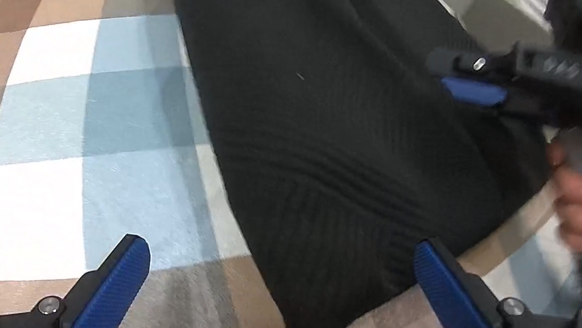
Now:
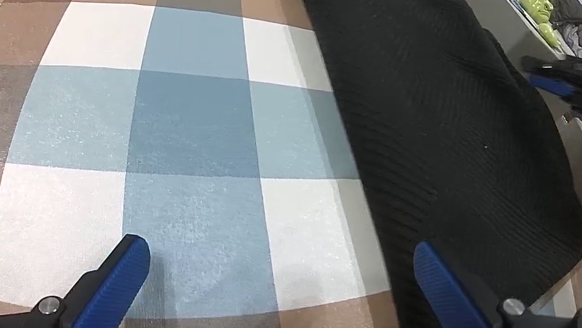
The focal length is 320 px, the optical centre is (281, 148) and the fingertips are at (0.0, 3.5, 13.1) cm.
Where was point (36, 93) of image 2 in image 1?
[6, 107]
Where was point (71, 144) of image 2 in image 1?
[38, 142]
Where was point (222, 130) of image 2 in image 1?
[163, 110]
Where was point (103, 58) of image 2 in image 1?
[59, 69]
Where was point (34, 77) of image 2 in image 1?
[3, 95]
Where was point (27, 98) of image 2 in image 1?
out of view
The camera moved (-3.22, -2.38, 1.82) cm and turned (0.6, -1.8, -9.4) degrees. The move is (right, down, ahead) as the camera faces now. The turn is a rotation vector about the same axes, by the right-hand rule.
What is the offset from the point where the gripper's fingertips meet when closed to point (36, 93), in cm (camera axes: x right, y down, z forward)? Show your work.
In image 1: (6, 107)
Lens distortion: too large to triangulate
Depth by eye: about 14.7 cm
Right of the camera: about -14.5 cm
Down from the camera: about -3.3 cm
Offset = (right, down, depth) - fingertips = (-14.5, -3.3, 14.7) - (0.0, 3.5, 13.1) = (-14.5, -6.8, 1.6) cm
Would the fingertips close on that exact spot? no
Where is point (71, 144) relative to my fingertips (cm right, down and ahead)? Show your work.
In image 1: (38, 142)
Lens distortion: too large to triangulate
Depth by eye: about 14.3 cm
Right of the camera: about -11.1 cm
Down from the camera: about -0.2 cm
Offset = (right, down, depth) - fingertips = (-11.1, -0.2, 14.3) - (0.0, 3.5, 13.1) = (-11.1, -3.7, 1.2) cm
Would the fingertips close on that exact spot? no
